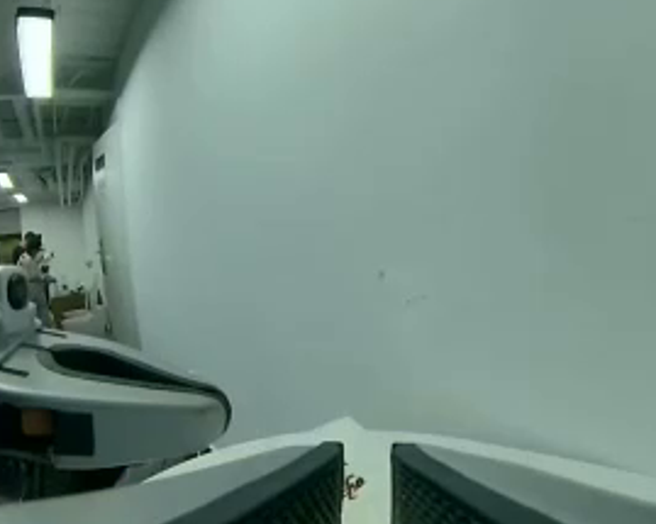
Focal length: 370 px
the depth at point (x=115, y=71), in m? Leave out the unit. 2.557
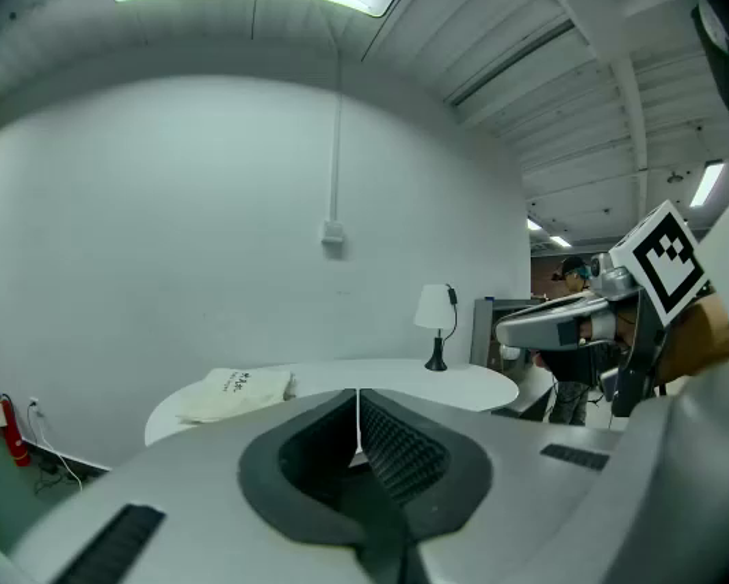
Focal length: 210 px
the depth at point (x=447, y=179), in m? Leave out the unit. 1.207
